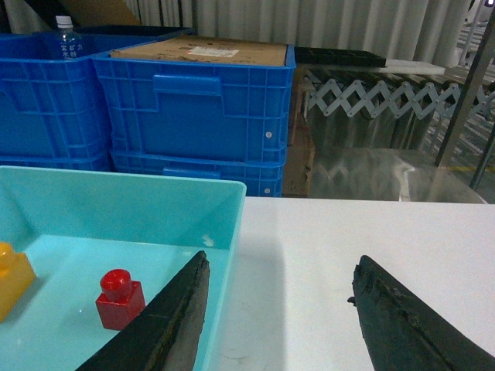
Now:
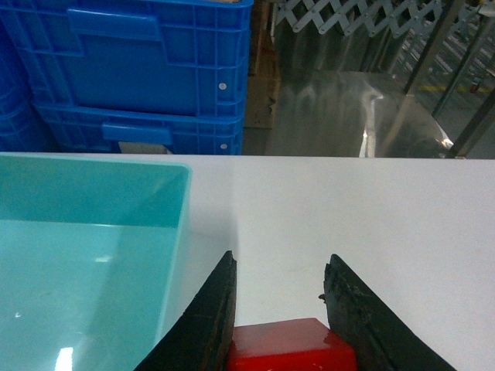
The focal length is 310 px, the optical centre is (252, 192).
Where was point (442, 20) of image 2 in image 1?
[462, 100]
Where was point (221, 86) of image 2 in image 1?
[267, 134]
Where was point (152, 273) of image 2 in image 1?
hidden
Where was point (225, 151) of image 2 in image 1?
[268, 194]
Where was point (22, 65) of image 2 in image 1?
[107, 122]
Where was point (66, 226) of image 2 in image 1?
[127, 244]
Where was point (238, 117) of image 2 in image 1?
[281, 163]
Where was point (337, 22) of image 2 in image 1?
[363, 107]
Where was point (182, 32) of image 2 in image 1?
[238, 89]
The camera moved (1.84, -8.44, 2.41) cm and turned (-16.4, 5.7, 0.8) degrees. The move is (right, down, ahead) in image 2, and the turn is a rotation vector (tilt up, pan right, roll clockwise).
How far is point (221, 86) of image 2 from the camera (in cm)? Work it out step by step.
Same point in image 1: (267, 134)
Lens distortion: small
Corrected for the turn = (267, 134) rotated by (16.4, -5.7, -0.8) degrees = (234, 34)
Shift in y = 34 − 86 = -52 px
Pixels from centre = 34 − 192 = -158 px
Depth = (focal length × move down − pixels from centre × move ahead) / shift = (310 × (-8.44) − (-158) × 2.41) / (-52) = (-2616.4 − (-380.78)) / (-52) = -2235.62 / (-52) = 43.0 cm
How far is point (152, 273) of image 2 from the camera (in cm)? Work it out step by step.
Same point in image 1: hidden, so can't triangulate
Depth by eye ≈ 33.4 cm
